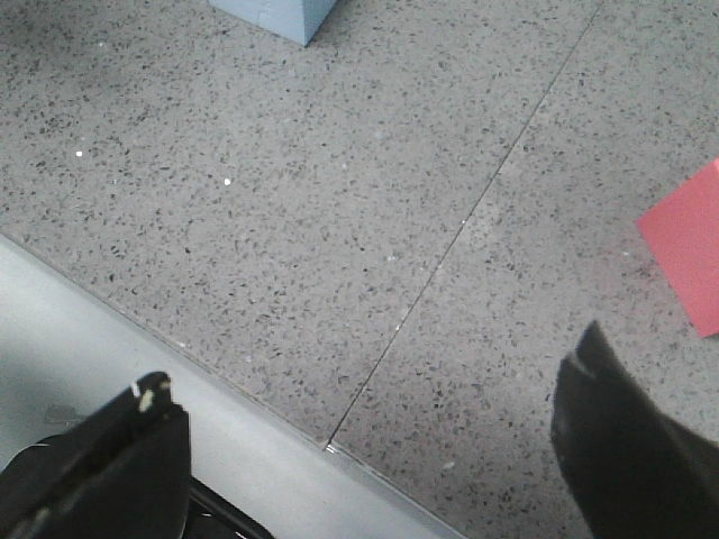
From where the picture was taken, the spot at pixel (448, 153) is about 11 in away.
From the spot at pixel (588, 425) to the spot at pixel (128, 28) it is 12 in.
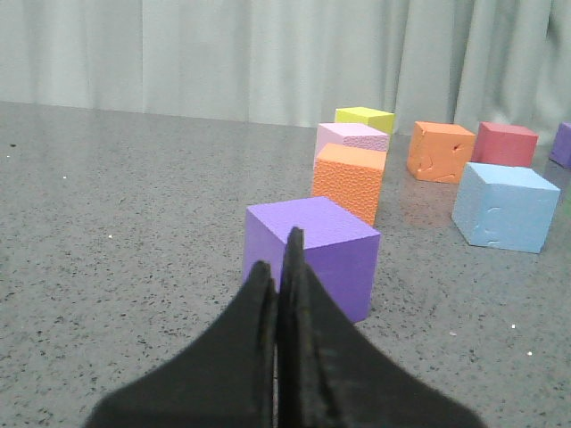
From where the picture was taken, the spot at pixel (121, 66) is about 29 in away.
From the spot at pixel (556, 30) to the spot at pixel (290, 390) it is 34 in.
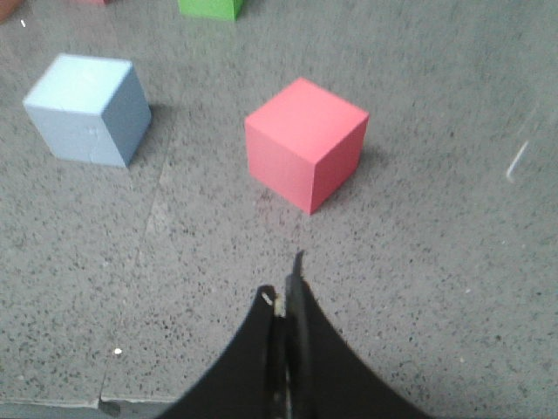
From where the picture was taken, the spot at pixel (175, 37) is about 17 in away.
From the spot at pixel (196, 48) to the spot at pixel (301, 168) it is 9 in.
